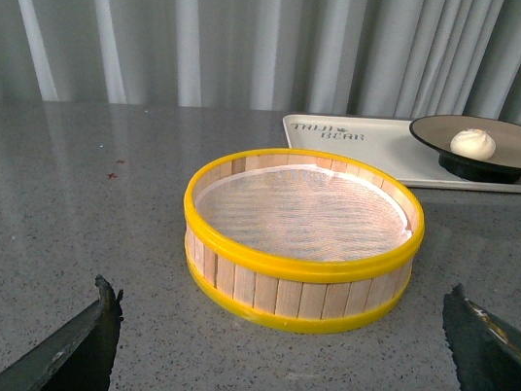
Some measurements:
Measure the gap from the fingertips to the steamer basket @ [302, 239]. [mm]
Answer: Approx. 268 millimeters
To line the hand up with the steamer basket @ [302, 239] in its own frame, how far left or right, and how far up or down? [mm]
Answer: Right 47 millimeters, down 125 millimeters
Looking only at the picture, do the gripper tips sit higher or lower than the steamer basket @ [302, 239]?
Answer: Lower
